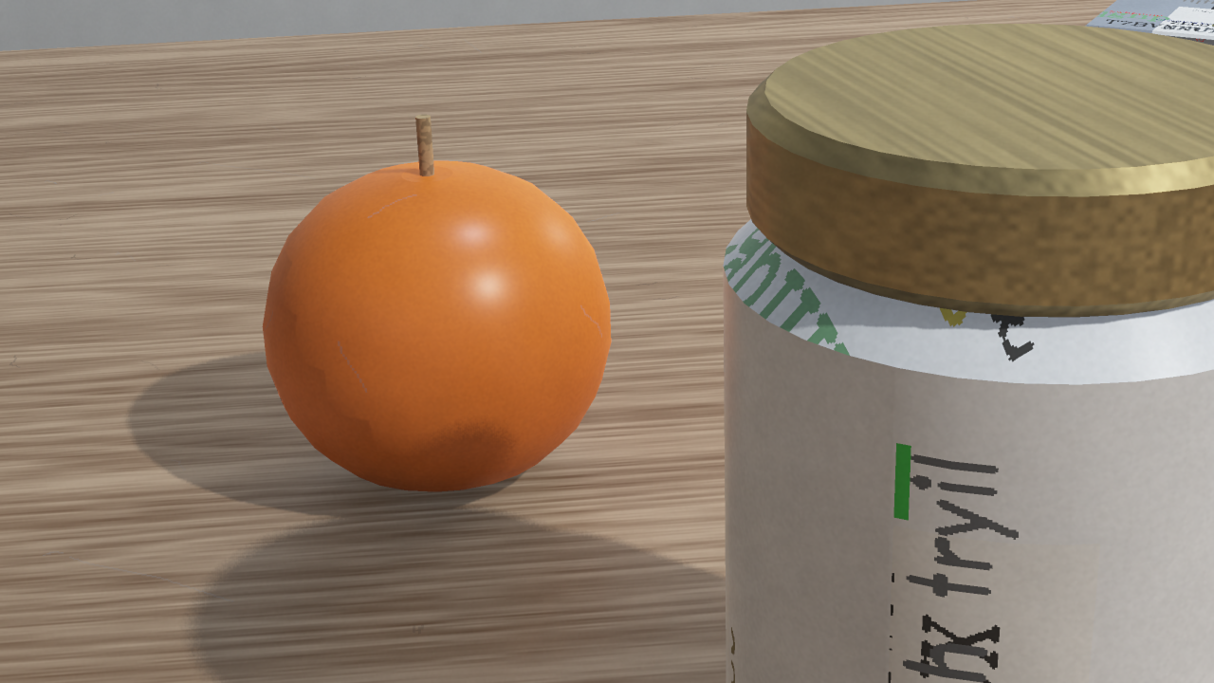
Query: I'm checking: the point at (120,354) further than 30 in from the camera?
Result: No
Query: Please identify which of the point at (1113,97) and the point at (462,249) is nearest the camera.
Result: The point at (1113,97)
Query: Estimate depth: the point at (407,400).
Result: Approximately 11.6 in
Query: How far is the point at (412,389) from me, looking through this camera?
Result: Approximately 11.6 in
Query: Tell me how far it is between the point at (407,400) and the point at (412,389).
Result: Approximately 0.1 in
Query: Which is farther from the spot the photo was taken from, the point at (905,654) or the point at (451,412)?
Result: The point at (451,412)
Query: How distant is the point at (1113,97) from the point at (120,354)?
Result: Approximately 9.8 in
